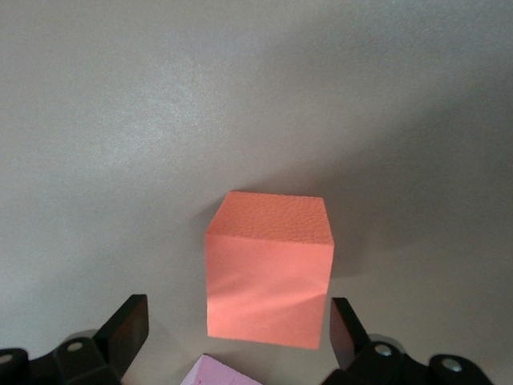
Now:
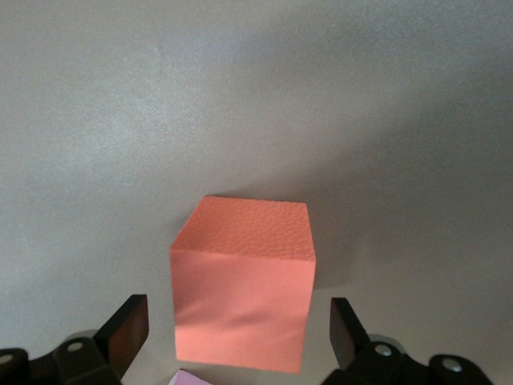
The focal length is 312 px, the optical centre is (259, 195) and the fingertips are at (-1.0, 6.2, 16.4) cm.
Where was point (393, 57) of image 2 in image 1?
[402, 64]
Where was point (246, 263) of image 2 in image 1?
[272, 247]
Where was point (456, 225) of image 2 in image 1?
[462, 218]
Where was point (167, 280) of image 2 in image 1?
[194, 269]
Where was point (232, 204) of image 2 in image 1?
[256, 198]
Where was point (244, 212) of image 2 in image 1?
[267, 205]
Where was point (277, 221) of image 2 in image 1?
[298, 212]
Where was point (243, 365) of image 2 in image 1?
[267, 341]
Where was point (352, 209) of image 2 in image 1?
[365, 203]
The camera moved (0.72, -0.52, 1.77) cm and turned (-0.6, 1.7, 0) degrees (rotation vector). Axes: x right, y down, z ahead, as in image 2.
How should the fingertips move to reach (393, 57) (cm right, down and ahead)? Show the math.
Same point in image 1: (402, 64)
Lens distortion: small
Without the rotation = (402, 64) rotated by (0.6, -1.7, 0) degrees = (392, 62)
Shift in y = 62 - 57 = 5 px, too small to triangulate
Depth by eye ≈ 15.1 cm
Right of the camera ≈ 6.6 cm
Down from the camera ≈ -6.8 cm
Offset = (right, down, depth) - fingertips = (6.6, -6.8, 15.1) - (-1.0, 6.2, 16.4) = (7.6, -13.0, -1.3) cm
If I closed now, would that point be between the fingertips? no
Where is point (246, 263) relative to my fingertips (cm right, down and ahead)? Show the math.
Same point in image 1: (272, 247)
Lens distortion: small
Without the rotation = (272, 247) rotated by (0.6, -1.7, 0) degrees = (263, 244)
Shift in y = 244 - 263 = -19 px
Pixels from centre = 244 - 195 = 49 px
Depth = (focal length * move down - pixels from centre * move ahead) / shift = (312 * (-0.52) - 49 * 1.77) / (-19) = (-162.24 - 86.73) / (-19) = -248.97 / (-19) = 13.1 cm
Right of the camera = (x - centre x) * depth / focal length = (246 - 259) * 13.1 / 312 = -0.5 cm
Down from the camera = (y - centre y) * depth / focal length = (263 - 195) * 13.1 / 312 = 2.9 cm
Offset = (right, down, depth) - fingertips = (-0.5, 2.9, 13.1) - (-1.0, 6.2, 16.4) = (0.5, -3.3, -3.3) cm
If I closed now, would that point be between the fingertips? no
